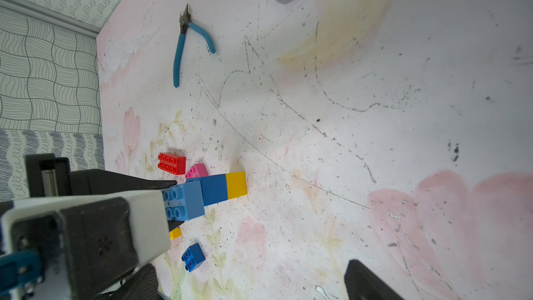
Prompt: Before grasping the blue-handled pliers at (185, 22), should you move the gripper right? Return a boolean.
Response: false

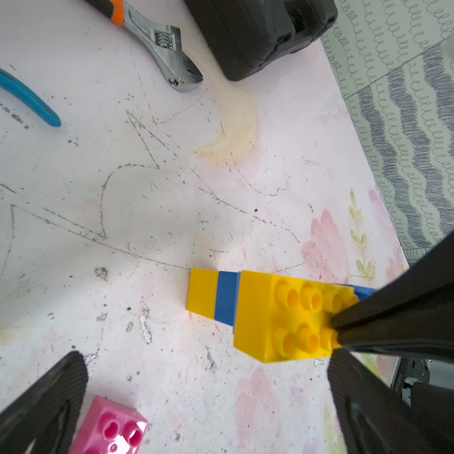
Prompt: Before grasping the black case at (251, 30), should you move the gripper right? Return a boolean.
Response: true

